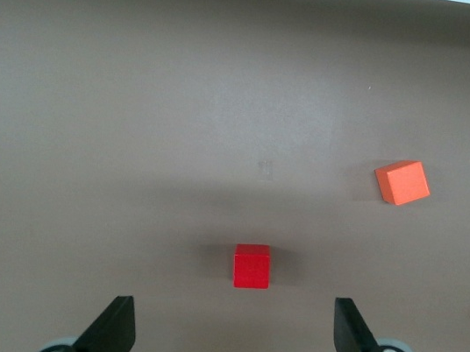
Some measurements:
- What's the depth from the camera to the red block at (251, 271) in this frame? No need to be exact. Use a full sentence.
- From where the picture was taken, the red block at (251, 271) is about 47 centimetres away.
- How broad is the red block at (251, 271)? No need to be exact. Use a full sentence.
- The width of the red block at (251, 271) is 5 centimetres.
